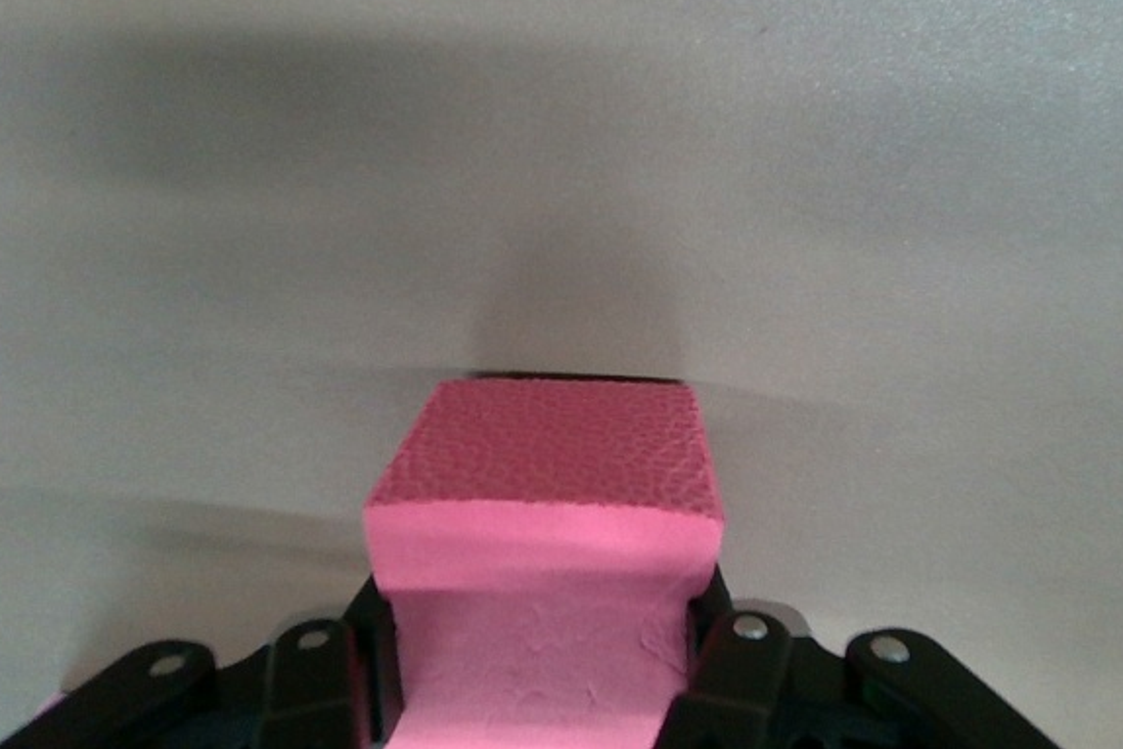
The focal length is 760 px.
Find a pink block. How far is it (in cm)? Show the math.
Pixel: (542, 517)
Opposite edges: (372, 565), (715, 565)
Span in the image = 715 - 372 = 343 px
Physical span ~ 5.7 cm
Depth = focal length * physical span / span in the image = 760 * 5.7 / 343 = 12.6 cm
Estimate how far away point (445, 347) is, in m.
0.183
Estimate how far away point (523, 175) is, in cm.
16.9
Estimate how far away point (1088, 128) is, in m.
0.157
